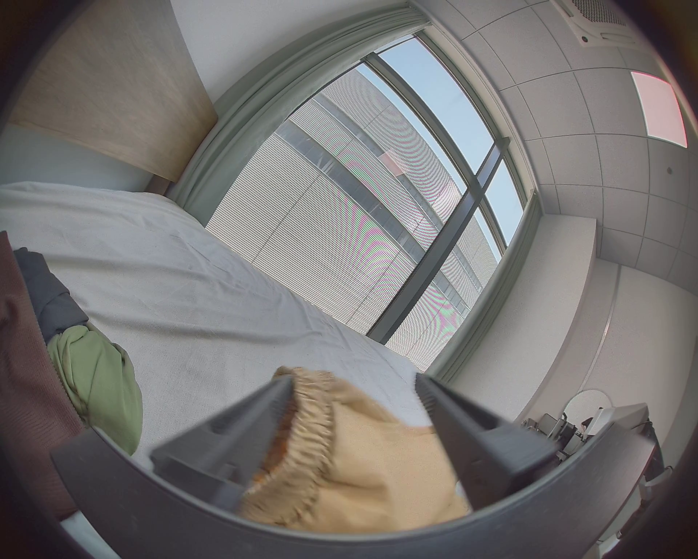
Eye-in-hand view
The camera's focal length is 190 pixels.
Measured from the camera, point (358, 253) is 1.26m away.
From where the picture was taken, point (214, 179) is about 0.72m away.
Taking depth into account, point (332, 270) and point (358, 253) are 0.21m apart.
